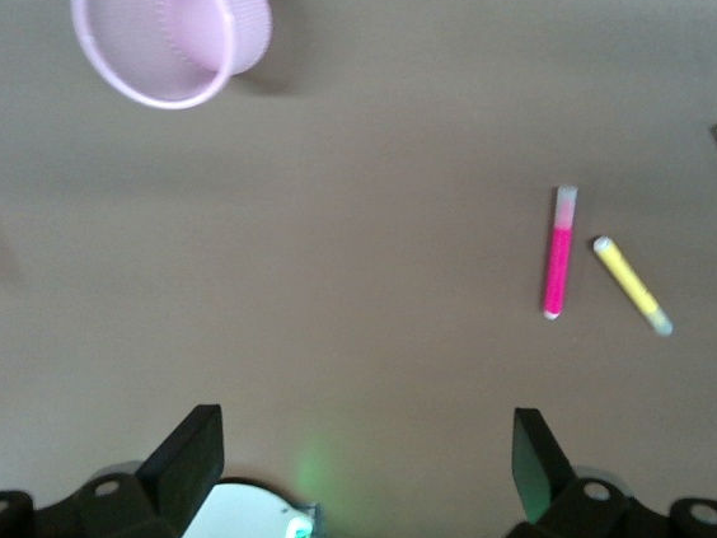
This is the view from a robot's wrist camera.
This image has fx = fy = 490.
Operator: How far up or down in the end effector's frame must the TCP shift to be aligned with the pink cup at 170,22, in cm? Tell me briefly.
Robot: Move 21.2cm up.
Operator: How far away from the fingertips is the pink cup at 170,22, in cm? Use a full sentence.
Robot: The distance separating the pink cup at 170,22 from the fingertips is 33.9cm.
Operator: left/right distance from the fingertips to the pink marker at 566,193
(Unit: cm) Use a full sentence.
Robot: I need to move sideways to line up with the pink marker at 566,193, and the move is 15.2cm right.
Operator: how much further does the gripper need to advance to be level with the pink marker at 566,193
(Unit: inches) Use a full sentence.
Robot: Projected onto the approach axis, the distance from the fingertips to the pink marker at 566,193 comes to 10.3in.
